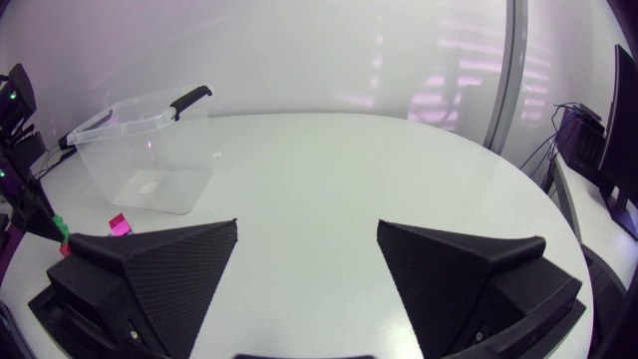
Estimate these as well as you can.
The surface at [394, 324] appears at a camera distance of 7.5 in.
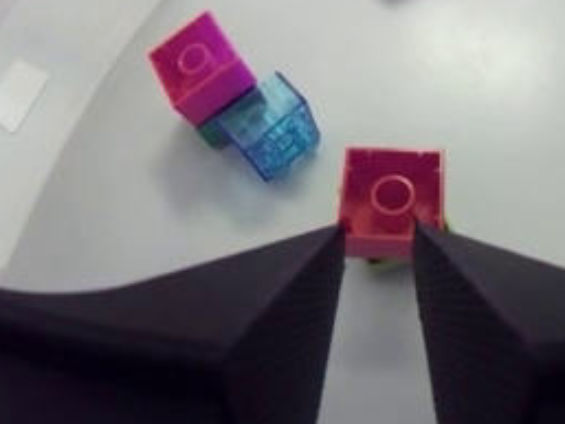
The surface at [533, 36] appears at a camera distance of 7.9 in.
